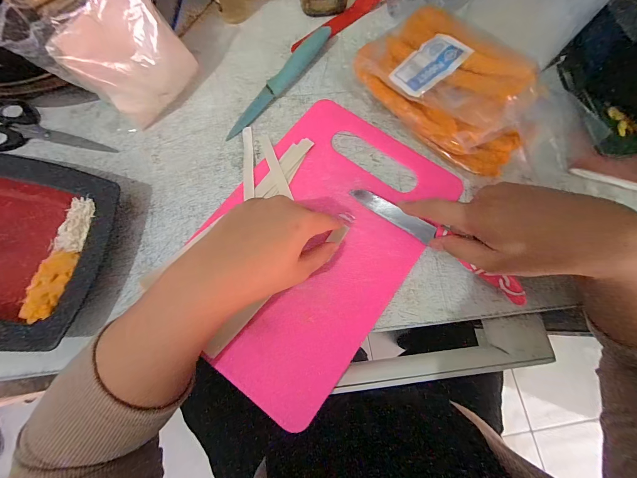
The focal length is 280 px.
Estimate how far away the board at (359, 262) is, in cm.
28.3
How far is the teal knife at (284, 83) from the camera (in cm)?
32.8
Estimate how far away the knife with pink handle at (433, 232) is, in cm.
27.2
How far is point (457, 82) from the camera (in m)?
0.261
